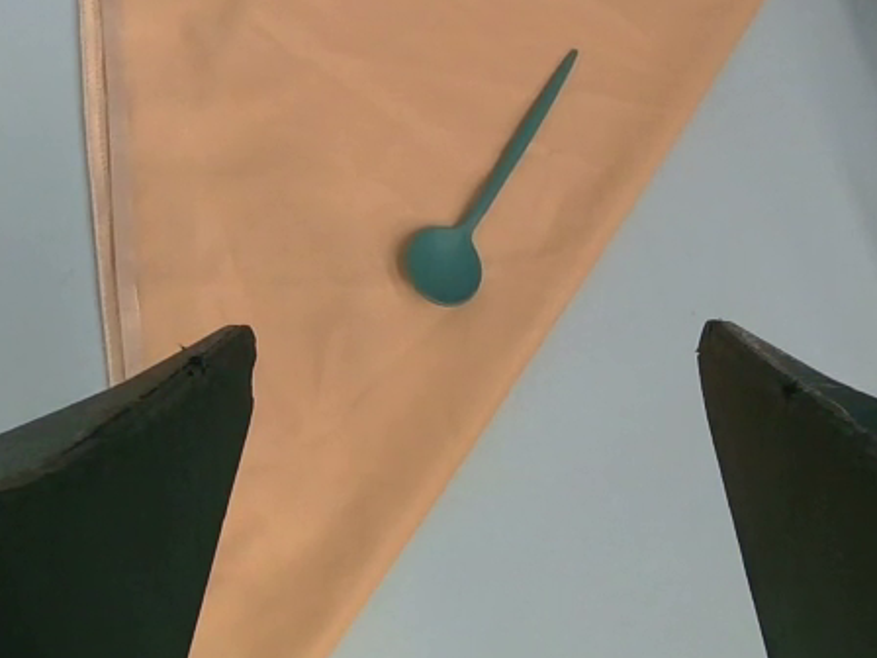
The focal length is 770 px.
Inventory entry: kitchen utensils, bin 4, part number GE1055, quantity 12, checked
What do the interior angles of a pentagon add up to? They add up to 540 degrees.
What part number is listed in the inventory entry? The part number listed is GE1055.
How far should the hand move laterally to line up with the napkin at (302, 28)? Use centimeters. Reply in plain English. Best guess: 9.1 centimeters left.
Forward distance along the tool axis, fingertips to the napkin at (302, 28)? Use centimeters. Reply in plain English. Roughly 25.8 centimeters.
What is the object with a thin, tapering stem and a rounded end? It is a spoon.
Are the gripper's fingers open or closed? They are open, with a wide gap between them.
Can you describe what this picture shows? A green spoon lies on an orange cloth spread over a pale surface, with two dark gripper fingers reaching in from the lower corners.
